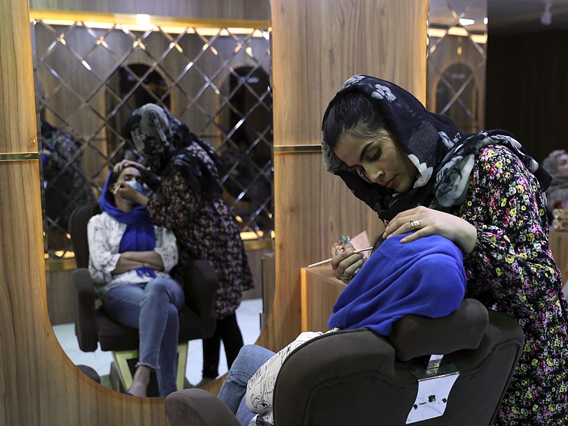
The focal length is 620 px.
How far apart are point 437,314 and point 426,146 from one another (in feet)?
1.62

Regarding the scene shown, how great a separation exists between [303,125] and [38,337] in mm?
1361

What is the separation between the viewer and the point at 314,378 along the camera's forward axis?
110cm

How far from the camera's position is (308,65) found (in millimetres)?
2650

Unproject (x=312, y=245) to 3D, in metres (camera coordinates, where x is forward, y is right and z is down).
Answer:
(2.77, 0.13, 0.14)

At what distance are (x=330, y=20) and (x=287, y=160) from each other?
2.03 feet

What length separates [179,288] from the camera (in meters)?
2.54

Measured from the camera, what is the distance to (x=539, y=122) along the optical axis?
3.24m

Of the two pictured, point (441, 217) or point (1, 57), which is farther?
point (1, 57)

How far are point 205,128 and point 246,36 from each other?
414 millimetres

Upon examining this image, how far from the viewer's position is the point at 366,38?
273 cm

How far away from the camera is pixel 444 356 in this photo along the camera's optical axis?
4.04 ft

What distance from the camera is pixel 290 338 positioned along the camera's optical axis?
2.83 meters

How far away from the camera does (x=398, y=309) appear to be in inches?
45.5

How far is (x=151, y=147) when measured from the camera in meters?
2.46

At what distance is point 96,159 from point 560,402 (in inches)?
69.4

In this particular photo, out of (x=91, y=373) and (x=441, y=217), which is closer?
(x=441, y=217)

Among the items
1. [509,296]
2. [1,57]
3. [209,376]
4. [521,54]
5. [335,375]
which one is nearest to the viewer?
[335,375]

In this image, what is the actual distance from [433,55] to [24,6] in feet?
5.74

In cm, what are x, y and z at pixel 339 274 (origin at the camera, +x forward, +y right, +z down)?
(176, 16, 17)

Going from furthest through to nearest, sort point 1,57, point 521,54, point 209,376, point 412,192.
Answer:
point 521,54 > point 209,376 > point 1,57 > point 412,192

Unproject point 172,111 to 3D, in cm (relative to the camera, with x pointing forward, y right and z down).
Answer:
(247, -44, -40)

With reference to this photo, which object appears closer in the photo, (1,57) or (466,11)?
(1,57)
